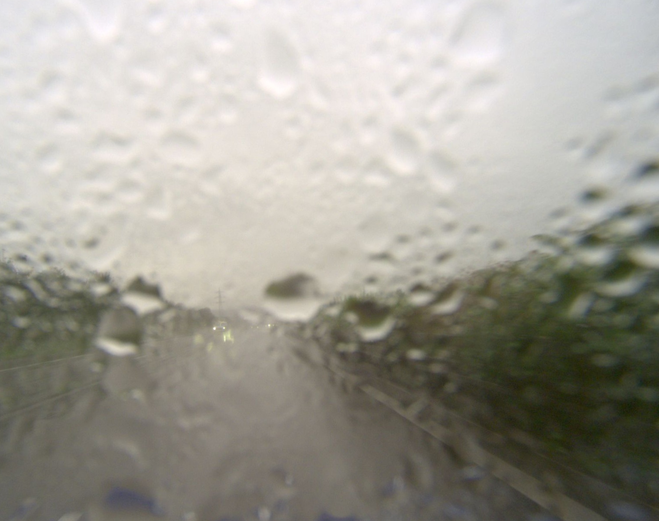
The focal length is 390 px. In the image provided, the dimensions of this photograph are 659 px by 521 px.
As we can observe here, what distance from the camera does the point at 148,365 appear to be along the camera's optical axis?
13.2 meters

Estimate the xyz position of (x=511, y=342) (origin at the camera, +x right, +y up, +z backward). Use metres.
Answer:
(2.16, -1.04, -5.27)

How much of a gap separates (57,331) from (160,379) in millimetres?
25229

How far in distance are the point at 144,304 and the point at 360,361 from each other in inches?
2373

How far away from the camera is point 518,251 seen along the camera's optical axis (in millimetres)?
5288

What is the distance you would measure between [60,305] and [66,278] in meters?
4.25

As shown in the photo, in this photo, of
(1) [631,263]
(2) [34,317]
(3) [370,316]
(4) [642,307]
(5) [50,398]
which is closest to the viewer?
(4) [642,307]

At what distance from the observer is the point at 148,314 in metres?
63.1

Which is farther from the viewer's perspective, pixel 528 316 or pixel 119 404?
pixel 119 404

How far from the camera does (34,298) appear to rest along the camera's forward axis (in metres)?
32.1

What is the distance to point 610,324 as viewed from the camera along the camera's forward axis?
4.79 m

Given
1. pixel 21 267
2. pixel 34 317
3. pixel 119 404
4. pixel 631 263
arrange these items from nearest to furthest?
pixel 631 263 → pixel 119 404 → pixel 34 317 → pixel 21 267

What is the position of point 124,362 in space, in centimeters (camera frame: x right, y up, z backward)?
(-885, -429, -1519)

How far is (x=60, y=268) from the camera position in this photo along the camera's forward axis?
36842mm

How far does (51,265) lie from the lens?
36.2 m

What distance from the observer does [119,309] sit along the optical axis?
48575mm

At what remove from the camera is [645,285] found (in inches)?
140

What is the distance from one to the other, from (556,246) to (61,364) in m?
17.3

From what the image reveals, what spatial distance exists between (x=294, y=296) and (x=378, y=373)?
7.83 metres

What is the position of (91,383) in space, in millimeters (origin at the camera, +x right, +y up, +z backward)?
(-6858, -3463, -9903)

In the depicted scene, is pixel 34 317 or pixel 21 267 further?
pixel 21 267

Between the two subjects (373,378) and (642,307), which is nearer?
(642,307)

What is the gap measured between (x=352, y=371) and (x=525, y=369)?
689cm
